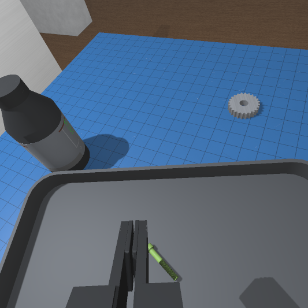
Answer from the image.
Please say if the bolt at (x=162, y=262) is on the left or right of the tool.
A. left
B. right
B. right
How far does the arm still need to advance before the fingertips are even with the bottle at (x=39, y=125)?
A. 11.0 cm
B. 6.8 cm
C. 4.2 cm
A. 11.0 cm
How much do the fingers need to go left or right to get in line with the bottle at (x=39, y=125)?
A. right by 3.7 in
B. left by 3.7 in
B. left by 3.7 in
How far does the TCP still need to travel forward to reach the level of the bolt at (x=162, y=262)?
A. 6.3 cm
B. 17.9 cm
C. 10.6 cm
A. 6.3 cm
